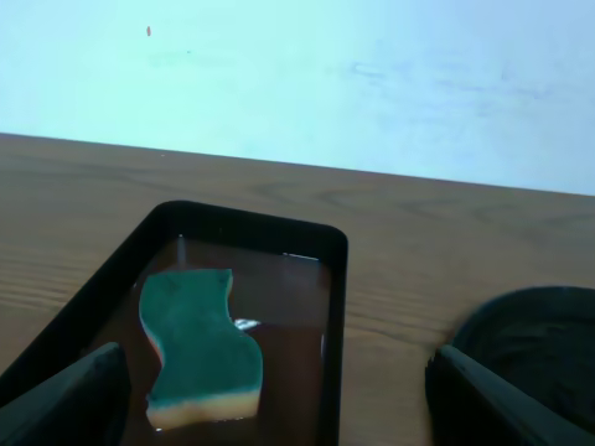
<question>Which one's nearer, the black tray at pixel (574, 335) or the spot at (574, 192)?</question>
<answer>black tray at pixel (574, 335)</answer>
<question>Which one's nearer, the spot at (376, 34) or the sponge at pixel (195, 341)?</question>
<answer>sponge at pixel (195, 341)</answer>
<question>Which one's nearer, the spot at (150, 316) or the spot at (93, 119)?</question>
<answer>spot at (150, 316)</answer>
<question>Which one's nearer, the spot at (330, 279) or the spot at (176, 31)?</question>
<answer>spot at (330, 279)</answer>
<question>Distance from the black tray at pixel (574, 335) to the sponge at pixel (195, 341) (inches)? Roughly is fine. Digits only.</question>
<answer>13</answer>
